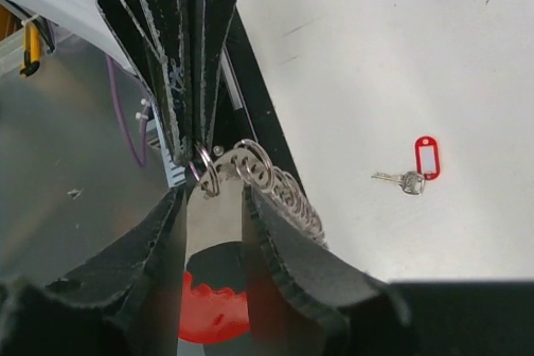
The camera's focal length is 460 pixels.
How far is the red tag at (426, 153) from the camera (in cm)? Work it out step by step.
Real size ≈ 4.6 cm
Edges: (425, 137), (429, 179)
Size in the image = √((429 - 425)² + (179 - 137)²) = 42 px
Distance from the camera = focal length · real size / size in the image = 460 · 4.6 / 42 = 50.4 cm
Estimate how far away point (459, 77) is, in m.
0.501
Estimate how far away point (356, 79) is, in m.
0.550
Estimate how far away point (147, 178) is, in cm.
62.2
